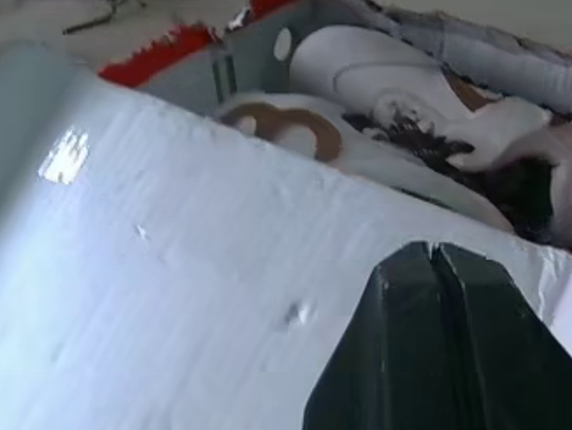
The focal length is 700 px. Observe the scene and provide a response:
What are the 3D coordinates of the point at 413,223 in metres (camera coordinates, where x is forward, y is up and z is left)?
(0.193, -0.003, -0.036)

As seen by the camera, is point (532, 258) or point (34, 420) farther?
point (34, 420)

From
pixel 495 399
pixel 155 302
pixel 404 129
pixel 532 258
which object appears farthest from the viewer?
pixel 404 129

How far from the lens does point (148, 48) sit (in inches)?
11.07

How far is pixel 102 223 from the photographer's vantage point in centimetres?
23.7

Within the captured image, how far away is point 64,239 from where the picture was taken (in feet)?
0.794

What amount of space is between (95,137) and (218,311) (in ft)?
0.268

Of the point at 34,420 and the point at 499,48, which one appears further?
the point at 499,48

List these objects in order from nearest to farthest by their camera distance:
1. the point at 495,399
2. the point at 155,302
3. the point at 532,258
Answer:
the point at 495,399
the point at 532,258
the point at 155,302

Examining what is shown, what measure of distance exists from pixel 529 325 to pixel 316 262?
13.1 centimetres

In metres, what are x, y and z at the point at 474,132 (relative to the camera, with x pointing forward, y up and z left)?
(0.261, 0.032, -0.072)

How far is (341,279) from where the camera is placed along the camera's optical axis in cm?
19.5

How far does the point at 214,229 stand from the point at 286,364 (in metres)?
0.049

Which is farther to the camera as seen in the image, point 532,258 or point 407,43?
point 407,43

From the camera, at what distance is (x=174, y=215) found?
22.5 cm

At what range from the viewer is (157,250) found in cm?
22.5

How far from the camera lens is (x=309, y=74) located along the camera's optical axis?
307 millimetres

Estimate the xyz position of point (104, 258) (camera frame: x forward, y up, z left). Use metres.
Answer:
(0.233, -0.015, 0.059)

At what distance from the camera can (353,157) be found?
0.818 feet

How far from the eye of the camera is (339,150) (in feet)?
0.831

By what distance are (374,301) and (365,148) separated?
183 mm

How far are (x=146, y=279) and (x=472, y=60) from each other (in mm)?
178

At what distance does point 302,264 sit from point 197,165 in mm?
51
